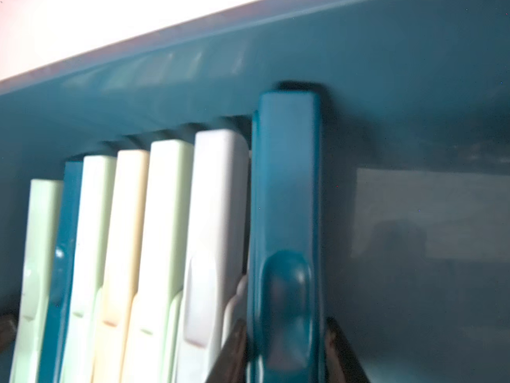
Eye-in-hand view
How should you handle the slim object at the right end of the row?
I should grip it gently by its sides and draw it out straight so I don't knock its neighbours.
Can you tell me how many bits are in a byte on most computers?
There are eight bits in a byte.
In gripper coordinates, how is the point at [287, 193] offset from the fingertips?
left 0.0 inches; up 2.0 inches; forward 0.3 inches
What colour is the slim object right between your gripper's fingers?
It is dark teal blue.
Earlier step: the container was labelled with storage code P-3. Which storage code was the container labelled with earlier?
The container was labelled with storage code P-3.
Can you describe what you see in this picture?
I see a row of slim, smooth objects standing side by side in a container, with the tips of my gripper at the bottom around one of them.
